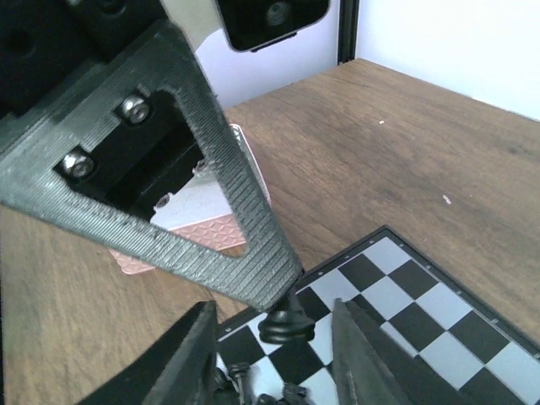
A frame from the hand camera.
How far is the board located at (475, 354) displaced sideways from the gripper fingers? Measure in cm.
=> 15.1 centimeters to the right
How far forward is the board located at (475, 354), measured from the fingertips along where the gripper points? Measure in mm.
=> 101 millimeters
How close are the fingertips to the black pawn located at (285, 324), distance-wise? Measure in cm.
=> 1.0 centimeters
